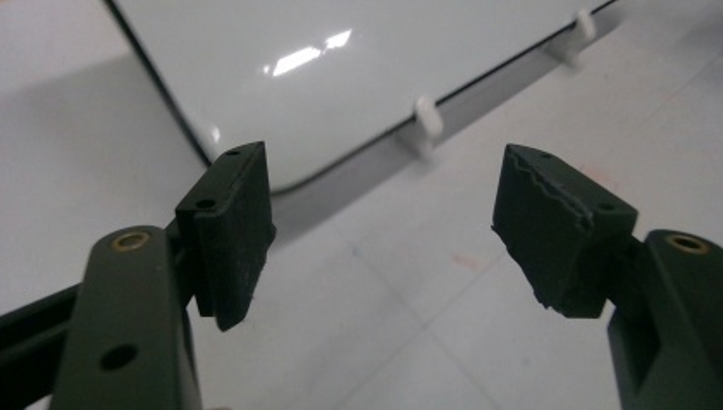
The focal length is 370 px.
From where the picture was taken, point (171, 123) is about 232mm away.
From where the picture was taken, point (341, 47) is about 186mm away.
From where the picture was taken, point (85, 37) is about 272mm away.
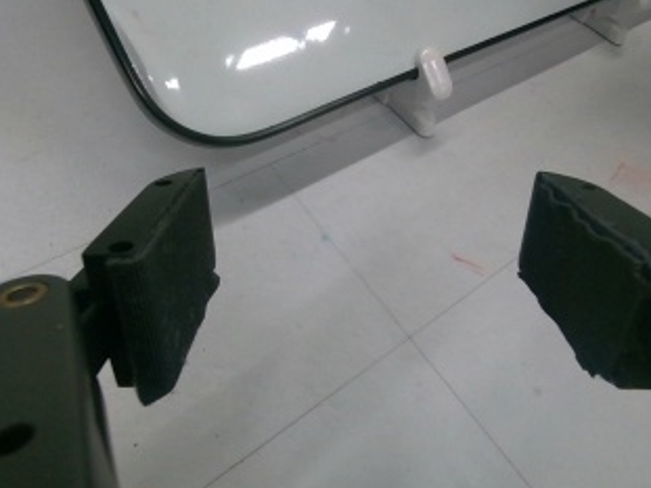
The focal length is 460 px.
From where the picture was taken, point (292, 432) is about 139mm away.
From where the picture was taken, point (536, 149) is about 220mm away.
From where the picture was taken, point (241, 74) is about 157mm away.
